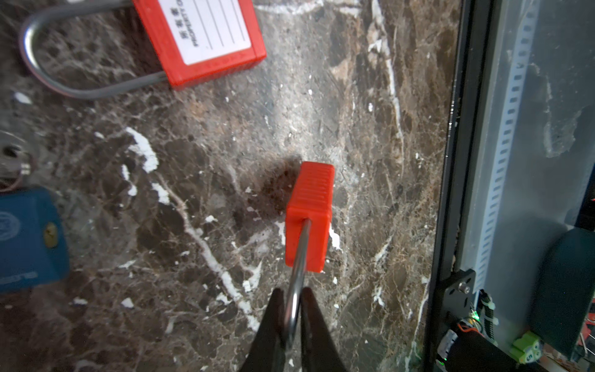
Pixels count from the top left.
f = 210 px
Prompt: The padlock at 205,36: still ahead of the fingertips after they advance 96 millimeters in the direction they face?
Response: no

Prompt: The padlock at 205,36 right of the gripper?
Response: no

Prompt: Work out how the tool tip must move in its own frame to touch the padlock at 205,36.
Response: 34 millimeters to the left, then 98 millimeters up, then 42 millimeters forward

